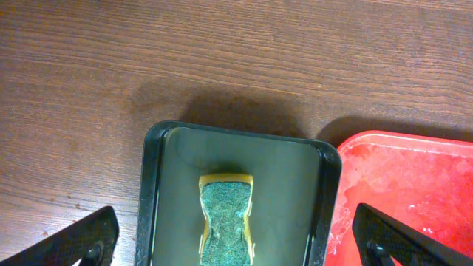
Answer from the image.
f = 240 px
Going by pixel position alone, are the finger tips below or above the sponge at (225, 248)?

The finger tips appear above the sponge at (225, 248) in the 2D image.

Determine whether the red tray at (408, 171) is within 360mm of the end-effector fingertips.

Yes

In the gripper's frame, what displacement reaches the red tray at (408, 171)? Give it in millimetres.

Go 190mm right, 81mm down and 149mm forward.

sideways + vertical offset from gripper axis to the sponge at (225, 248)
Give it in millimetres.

You'd go 11mm left and 141mm down.

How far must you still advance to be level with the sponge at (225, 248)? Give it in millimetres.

97mm.

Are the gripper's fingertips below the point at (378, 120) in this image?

Yes.

